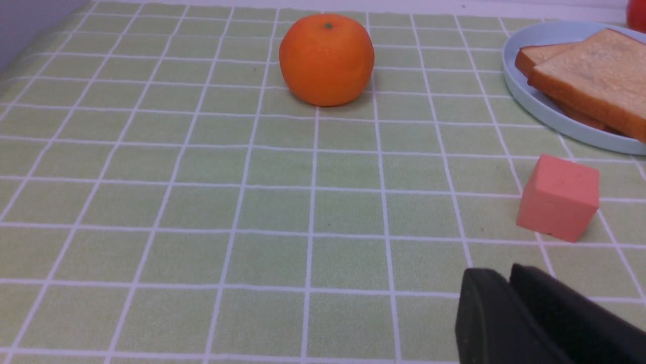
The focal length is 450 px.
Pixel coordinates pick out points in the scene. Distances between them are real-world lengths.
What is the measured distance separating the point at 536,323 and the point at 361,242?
180 mm

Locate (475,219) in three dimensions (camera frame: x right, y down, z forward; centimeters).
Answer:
(9.5, 2.0, 28.9)

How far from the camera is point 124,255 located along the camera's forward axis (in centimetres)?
26.0

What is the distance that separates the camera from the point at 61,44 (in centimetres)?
44.2

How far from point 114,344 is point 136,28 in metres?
0.360

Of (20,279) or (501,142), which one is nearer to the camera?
(20,279)

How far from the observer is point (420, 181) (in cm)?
31.4

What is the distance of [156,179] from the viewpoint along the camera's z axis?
306 mm

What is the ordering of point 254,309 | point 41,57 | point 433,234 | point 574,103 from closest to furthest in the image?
point 254,309 → point 433,234 → point 574,103 → point 41,57

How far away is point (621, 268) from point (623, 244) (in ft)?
0.069

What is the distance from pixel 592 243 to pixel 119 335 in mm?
271

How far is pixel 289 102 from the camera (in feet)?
1.243

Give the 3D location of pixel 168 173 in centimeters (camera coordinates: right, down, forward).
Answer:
(-10.7, -1.0, 31.1)

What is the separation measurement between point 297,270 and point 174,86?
223mm

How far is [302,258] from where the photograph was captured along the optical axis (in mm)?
262

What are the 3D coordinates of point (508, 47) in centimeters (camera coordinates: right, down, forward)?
(16.8, -12.9, 42.2)

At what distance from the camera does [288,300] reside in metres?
0.241

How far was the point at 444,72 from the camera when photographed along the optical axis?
42.1 cm

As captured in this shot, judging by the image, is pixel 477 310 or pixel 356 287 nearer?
pixel 477 310

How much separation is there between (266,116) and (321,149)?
60 millimetres

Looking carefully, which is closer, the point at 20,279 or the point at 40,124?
the point at 20,279

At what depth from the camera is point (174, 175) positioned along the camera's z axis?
31.0 centimetres

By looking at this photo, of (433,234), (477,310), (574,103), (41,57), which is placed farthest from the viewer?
(41,57)
